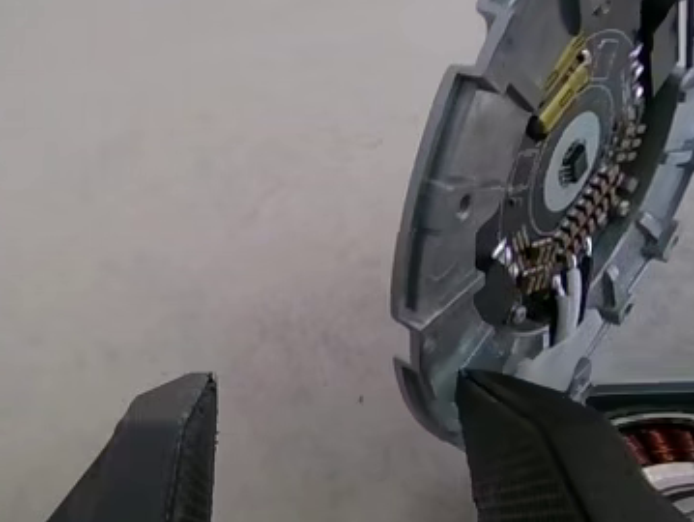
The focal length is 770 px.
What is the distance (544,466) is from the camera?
0.248ft

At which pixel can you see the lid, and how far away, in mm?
(580, 149), 118 mm

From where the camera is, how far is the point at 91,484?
0.069 m

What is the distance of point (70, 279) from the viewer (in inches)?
8.24

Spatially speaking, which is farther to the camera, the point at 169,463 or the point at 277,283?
the point at 277,283

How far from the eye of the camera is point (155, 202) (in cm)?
23.0

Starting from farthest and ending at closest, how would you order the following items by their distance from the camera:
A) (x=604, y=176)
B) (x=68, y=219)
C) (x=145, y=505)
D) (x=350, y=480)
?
(x=68, y=219) → (x=350, y=480) → (x=604, y=176) → (x=145, y=505)

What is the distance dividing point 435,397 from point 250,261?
0.117 meters

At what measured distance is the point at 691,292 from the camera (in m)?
0.230

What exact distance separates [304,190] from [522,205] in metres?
0.127

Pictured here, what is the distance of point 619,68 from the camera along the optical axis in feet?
0.390

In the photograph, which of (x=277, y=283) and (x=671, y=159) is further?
(x=277, y=283)

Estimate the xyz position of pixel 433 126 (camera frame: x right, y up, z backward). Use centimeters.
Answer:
(1.0, 1.5, -9.1)

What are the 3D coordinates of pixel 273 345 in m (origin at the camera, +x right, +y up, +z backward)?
(-0.019, -0.022, -0.196)

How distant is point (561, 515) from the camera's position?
0.071 m

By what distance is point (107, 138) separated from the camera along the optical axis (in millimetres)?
248

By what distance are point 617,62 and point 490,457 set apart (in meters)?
0.061

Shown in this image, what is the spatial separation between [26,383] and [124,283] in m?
0.041
